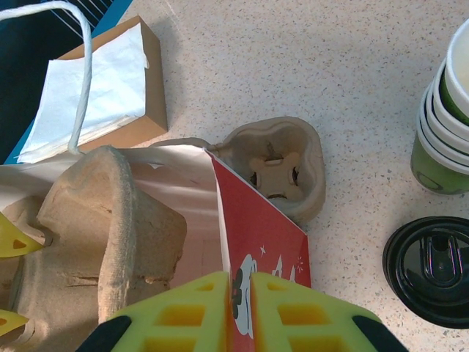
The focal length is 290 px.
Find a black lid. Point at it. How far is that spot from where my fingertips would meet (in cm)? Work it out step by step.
Where the fingertips would meet: at (239, 285), depth ≈ 9.3 cm
Black lid: at (426, 256), depth ≈ 25.1 cm
Ahead = object depth − fingertip depth = 25.1 − 9.3 = 15.8 cm
Right of the fingertips ≈ 16.7 cm
Down from the fingertips ≈ 3.4 cm
Straight-line distance = √(ahead² + right² + down²) = √(15.8² + 16.7² + 3.4²) = 23.2 cm
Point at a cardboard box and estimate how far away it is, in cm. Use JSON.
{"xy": [150, 126], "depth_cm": 43.8}
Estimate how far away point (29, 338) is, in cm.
13.4
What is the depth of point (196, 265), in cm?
33.3
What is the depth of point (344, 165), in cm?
34.7
